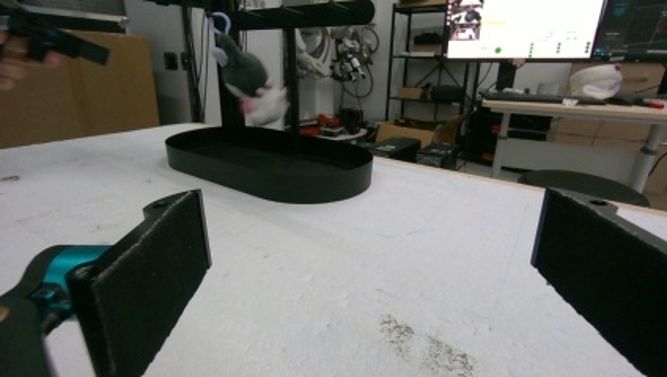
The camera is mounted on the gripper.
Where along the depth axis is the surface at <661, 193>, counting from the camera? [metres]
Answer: 2.01 metres
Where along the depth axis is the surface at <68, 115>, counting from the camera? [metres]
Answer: 1.53 metres
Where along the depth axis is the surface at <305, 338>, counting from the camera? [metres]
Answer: 0.18 metres
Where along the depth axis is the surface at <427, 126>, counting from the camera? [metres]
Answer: 2.78 metres
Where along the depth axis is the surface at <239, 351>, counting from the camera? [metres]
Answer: 0.17 metres
